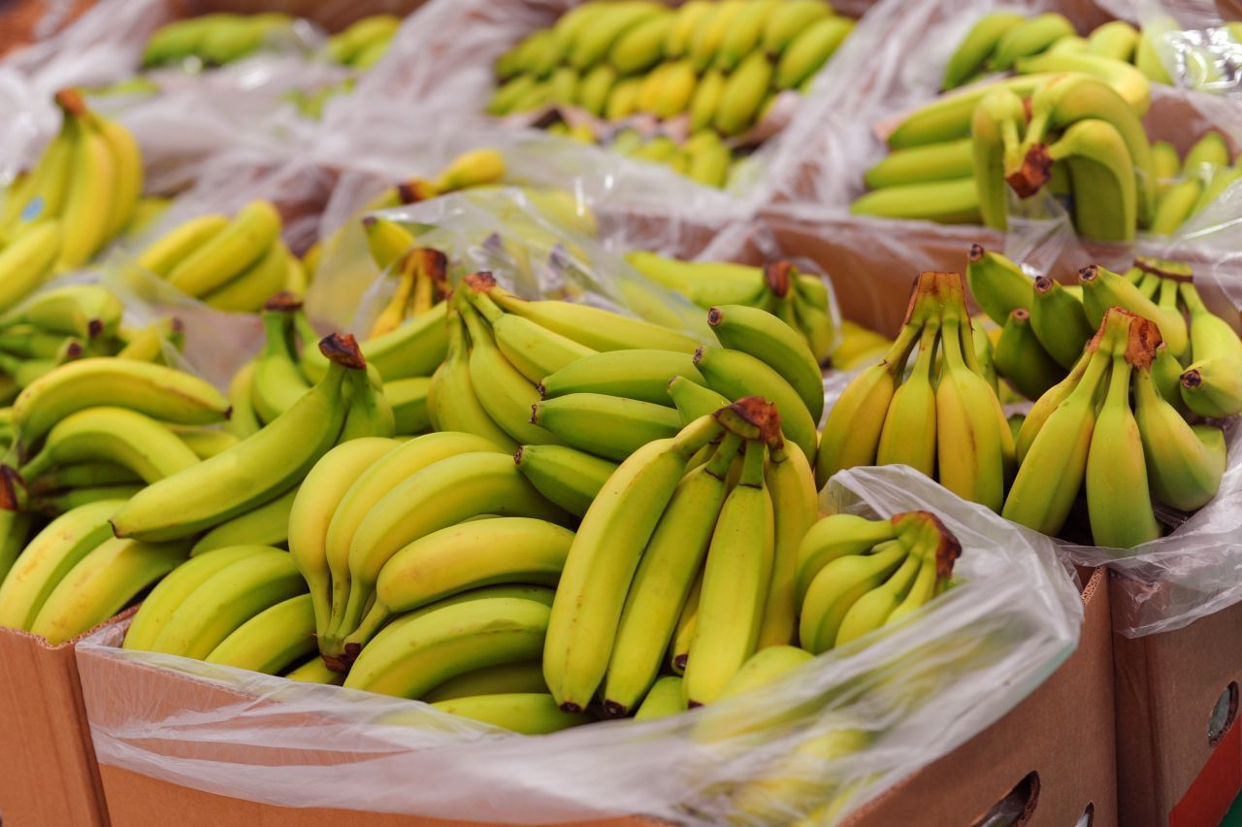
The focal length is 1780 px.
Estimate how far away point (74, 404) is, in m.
1.289
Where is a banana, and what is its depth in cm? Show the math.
Location: (611, 561)
Endpoints: (554, 696), (699, 420)
Size in pixels = √((699 - 554)² + (696 - 420)²) = 312 px
Real size ≈ 17.0 cm
Distance from the camera = focal length · real size / size in pixels = 1780 · 17.0 / 312 = 97.0 cm
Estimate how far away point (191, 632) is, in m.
1.071
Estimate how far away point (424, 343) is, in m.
1.273
